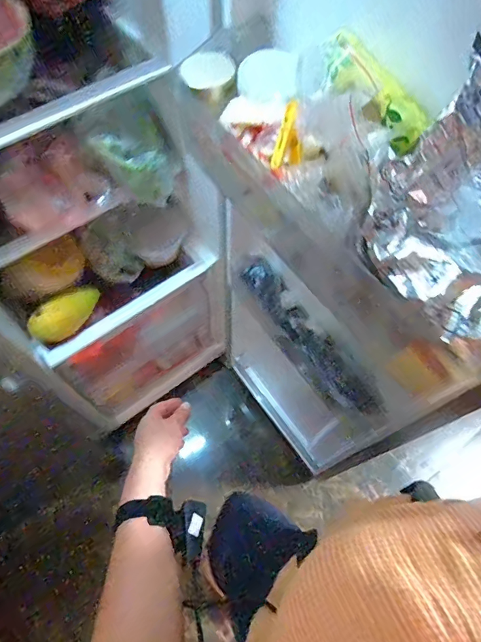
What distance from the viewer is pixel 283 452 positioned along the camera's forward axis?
1.384 metres

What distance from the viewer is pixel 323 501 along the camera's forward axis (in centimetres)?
132.5

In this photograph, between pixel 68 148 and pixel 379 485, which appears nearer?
pixel 68 148

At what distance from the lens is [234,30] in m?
0.434

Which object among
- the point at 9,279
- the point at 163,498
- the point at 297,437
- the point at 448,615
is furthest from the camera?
the point at 297,437

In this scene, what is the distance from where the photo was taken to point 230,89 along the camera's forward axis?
1.350 feet

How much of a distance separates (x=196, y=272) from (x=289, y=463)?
0.743m

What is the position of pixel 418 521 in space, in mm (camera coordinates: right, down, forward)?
(119, 134, 279)

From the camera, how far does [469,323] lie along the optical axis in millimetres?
283

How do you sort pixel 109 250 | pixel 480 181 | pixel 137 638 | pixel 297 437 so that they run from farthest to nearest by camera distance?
pixel 297 437 > pixel 109 250 > pixel 137 638 > pixel 480 181

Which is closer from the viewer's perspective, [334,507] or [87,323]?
[87,323]

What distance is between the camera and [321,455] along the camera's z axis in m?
1.172

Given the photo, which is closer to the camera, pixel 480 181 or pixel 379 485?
pixel 480 181

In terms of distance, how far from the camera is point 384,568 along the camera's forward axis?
0.793 feet

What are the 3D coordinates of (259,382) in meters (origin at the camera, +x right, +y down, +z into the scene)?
(0.060, 0.192, 1.301)

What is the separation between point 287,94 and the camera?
0.369m

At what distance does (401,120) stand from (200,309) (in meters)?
1.022

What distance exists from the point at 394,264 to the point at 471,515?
179 millimetres

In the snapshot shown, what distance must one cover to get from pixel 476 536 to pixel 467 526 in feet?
0.033

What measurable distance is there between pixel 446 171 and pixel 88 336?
2.618 feet

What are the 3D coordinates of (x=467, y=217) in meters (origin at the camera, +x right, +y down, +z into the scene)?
(0.171, -0.078, 0.315)

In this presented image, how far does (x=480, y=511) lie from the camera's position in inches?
10.83

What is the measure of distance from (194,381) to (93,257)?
62.8 cm
